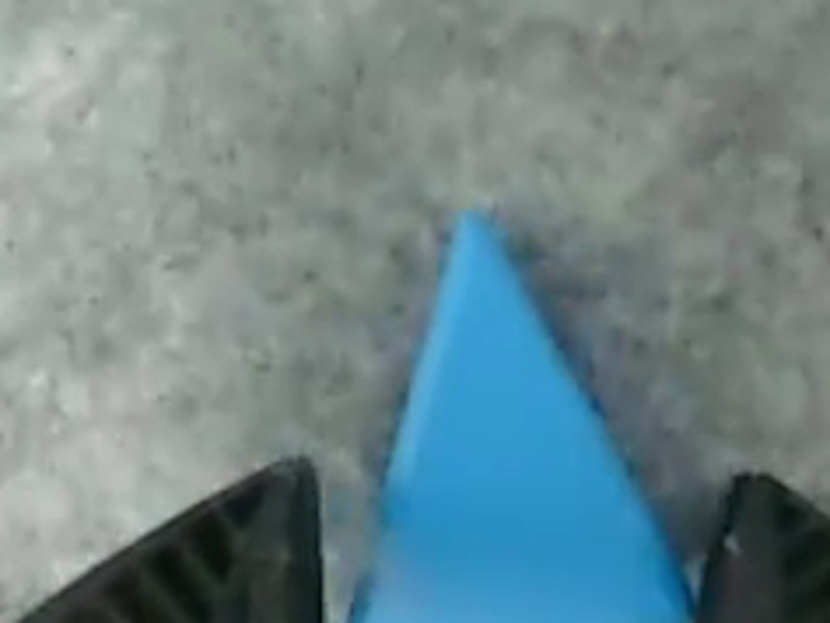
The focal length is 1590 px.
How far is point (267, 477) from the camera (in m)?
0.12
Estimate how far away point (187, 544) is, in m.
0.11
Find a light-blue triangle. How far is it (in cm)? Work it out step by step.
Position in the image: (502, 519)
Endpoints: (382, 509), (690, 591)
Size in pixels = sqrt((690 - 382)^2 + (591 - 509)^2) = 319 px
Physical size ≈ 2.3 cm
Distance from the camera = focal length * physical size / size in pixels = 1590 * 2.3 / 319 = 11.5 cm
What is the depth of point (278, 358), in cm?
12.4
